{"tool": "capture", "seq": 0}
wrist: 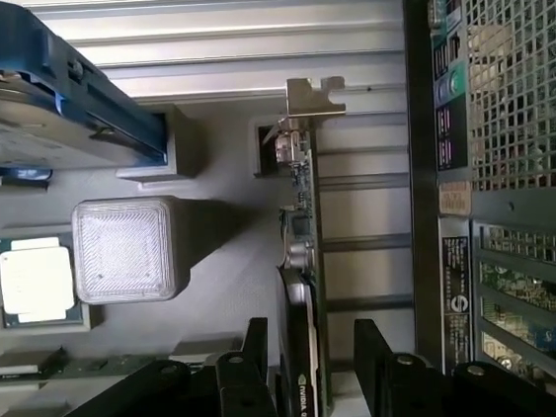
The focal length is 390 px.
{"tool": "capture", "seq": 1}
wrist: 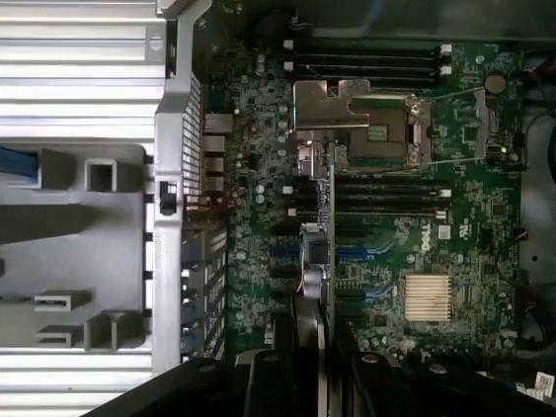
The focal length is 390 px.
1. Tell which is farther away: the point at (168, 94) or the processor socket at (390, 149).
processor socket at (390, 149)
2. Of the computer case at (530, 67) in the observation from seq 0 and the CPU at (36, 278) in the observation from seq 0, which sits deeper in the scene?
CPU
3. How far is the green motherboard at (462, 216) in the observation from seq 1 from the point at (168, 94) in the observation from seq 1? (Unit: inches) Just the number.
11.4
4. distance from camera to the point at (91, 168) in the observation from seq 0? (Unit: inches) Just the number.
9.5
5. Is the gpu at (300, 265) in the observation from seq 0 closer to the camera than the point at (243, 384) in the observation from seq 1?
nope
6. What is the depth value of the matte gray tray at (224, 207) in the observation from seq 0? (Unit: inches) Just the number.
9.6
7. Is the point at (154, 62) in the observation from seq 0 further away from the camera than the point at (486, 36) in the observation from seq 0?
yep
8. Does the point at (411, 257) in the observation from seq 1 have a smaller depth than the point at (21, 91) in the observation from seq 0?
nope
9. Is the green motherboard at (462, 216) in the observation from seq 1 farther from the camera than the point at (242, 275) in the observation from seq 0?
yep
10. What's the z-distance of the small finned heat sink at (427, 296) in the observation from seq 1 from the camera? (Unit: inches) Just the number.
14.5
